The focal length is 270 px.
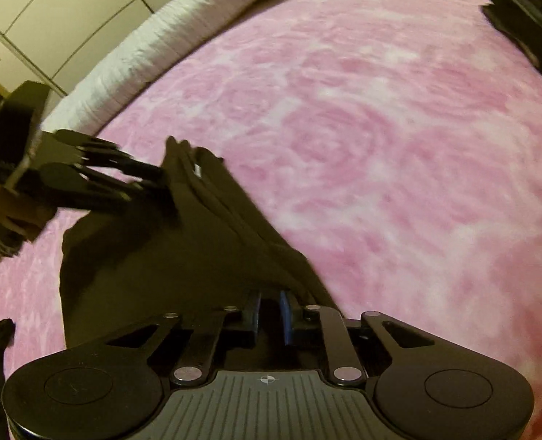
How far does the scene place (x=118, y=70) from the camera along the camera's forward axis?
497mm

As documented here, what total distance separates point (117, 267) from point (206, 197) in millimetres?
128

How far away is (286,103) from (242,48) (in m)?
0.23

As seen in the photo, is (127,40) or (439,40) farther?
(127,40)

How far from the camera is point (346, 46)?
31.0cm

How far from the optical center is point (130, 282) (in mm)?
230

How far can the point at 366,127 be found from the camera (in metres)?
0.23

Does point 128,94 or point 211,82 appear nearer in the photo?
point 211,82

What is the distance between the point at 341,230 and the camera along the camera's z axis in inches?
7.75

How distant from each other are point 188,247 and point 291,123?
0.17 m

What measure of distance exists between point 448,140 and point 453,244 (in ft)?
0.31

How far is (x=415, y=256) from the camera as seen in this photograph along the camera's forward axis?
0.541 feet

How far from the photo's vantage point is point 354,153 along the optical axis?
0.23m

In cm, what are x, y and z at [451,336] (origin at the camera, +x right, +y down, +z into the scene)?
(11.4, 7.0, 13.0)

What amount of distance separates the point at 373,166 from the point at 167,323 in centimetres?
19.3

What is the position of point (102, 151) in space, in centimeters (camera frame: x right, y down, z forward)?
(-19.2, -8.1, 26.0)

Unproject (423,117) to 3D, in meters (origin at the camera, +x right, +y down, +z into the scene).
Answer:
(0.142, -0.096, 0.210)

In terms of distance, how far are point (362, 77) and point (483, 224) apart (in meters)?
0.21

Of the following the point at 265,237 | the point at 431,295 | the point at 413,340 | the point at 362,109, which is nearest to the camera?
the point at 413,340

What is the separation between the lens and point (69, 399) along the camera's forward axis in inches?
1.43

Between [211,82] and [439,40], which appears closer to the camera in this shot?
[439,40]

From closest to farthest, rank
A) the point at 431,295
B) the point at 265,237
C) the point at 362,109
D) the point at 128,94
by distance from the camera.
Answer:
the point at 431,295
the point at 265,237
the point at 362,109
the point at 128,94

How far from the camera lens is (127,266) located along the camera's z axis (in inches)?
9.53
